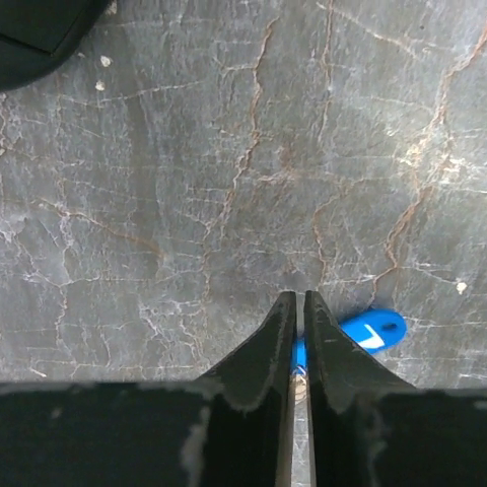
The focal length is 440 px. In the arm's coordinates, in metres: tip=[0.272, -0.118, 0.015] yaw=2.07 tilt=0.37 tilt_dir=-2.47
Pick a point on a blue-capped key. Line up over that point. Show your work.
Blue-capped key: at (374, 329)
Going straight down, the gripper lands at: (301, 286)
Gap right in the picture ≈ 0.026 m
Gap up in the picture ≈ -0.014 m
Picture right, in the arm's axes = (cos(yaw), sin(yaw)) = (cos(2.07), sin(2.07)) = (-0.479, 0.878)
Picture up, in the arm's axes = (-sin(yaw), cos(yaw)) = (-0.878, -0.479)
Move = gap right × picture right + gap up × picture up = 0.026 × (-0.479, 0.878) + (-0.014) × (-0.878, -0.479) = (0.000, 0.030) m
Target = tip + move = (0.272, -0.118) + (0.000, 0.030) = (0.272, -0.088) m
Distance to move = √(0.000² + 0.030²) = 0.030 m
Already lined up (within 0.02 m)? 0.030 ≥ 0.02, so no
